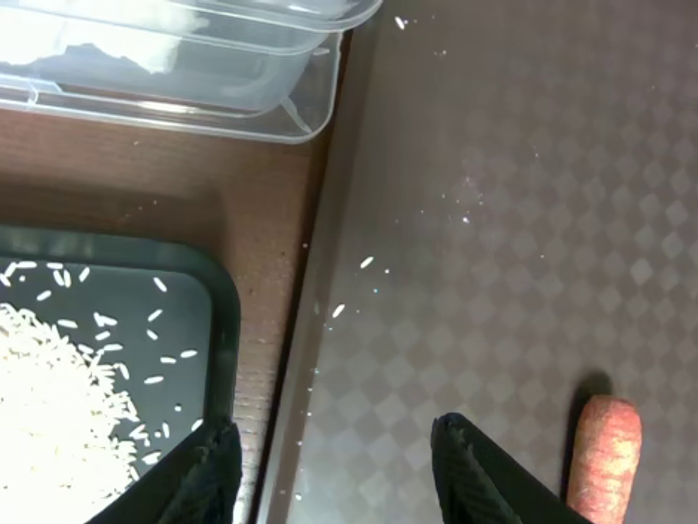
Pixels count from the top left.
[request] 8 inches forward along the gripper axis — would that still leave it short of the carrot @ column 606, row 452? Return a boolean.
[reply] false
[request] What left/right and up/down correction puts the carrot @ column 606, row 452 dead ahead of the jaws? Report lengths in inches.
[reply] 4.9 to the right and 3.9 down
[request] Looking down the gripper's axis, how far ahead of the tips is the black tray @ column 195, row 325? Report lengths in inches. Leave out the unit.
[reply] 3.8
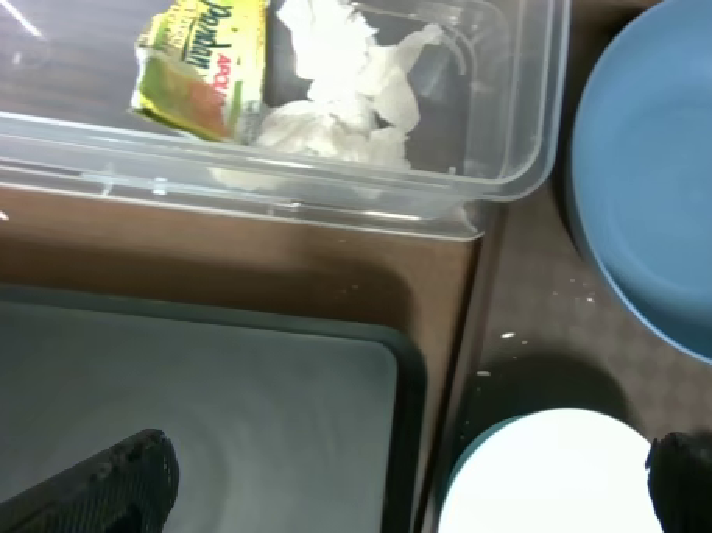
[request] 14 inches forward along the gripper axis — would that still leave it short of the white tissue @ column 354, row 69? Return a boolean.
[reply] false
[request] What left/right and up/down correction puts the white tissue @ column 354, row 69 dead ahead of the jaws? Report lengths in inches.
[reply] 1.1 to the left and 2.2 up
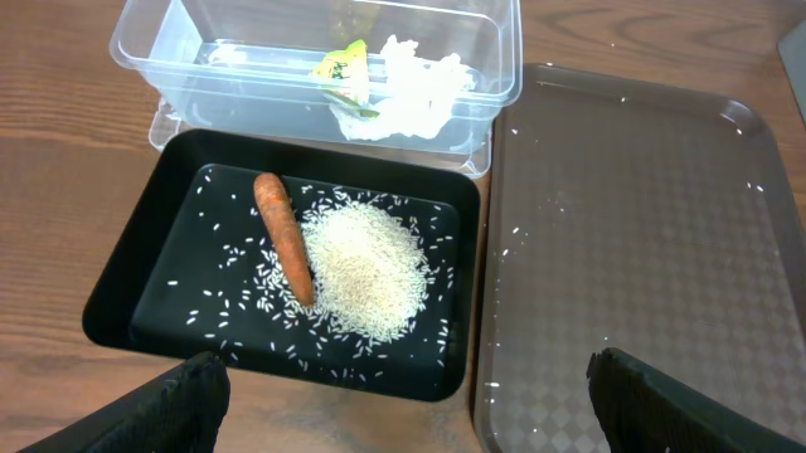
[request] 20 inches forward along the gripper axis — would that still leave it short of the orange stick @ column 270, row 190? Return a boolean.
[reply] false
